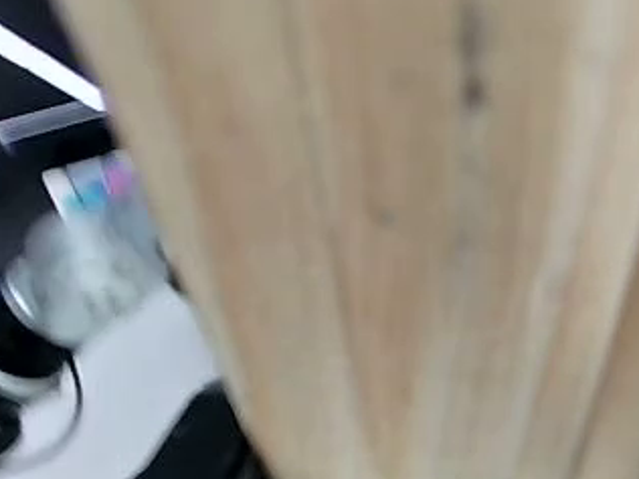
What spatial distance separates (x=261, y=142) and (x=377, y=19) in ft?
0.04

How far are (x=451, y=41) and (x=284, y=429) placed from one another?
1.51 inches

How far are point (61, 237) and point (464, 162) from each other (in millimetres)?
380

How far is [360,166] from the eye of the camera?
0.170 feet

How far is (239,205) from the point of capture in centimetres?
5.6

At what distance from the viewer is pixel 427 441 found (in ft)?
0.19

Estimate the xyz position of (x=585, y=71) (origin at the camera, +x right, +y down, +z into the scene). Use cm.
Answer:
(1.9, -1.2, 4.5)

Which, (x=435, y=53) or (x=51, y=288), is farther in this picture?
(x=51, y=288)

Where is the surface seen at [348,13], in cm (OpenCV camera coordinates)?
(0.2, -1.6, 4.7)

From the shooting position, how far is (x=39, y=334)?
409 millimetres

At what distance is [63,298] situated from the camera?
15.72 inches

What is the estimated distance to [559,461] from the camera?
55mm

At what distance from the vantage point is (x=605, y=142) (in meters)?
0.05

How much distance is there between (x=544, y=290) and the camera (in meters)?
0.05

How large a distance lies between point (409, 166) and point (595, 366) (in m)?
0.03

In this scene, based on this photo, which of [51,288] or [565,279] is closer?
[565,279]

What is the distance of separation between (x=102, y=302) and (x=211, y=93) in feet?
1.23

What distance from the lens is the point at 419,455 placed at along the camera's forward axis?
0.189 feet

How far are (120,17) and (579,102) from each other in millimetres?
34

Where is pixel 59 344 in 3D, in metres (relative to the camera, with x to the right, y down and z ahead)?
(-0.158, 0.068, 0.419)
